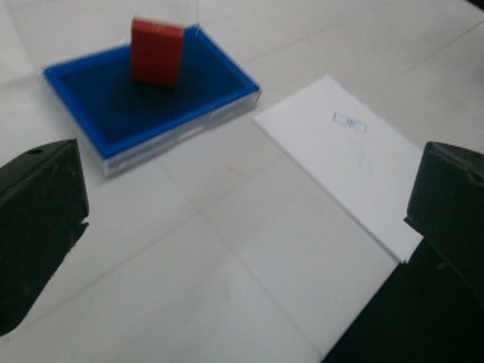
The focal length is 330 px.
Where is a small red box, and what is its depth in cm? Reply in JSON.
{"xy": [158, 37], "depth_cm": 20.2}
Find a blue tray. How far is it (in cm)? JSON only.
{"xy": [126, 111], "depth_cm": 21.7}
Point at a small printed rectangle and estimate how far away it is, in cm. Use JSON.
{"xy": [344, 120], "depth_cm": 28.3}
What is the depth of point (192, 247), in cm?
19.3
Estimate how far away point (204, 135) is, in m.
0.240
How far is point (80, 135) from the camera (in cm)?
20.3
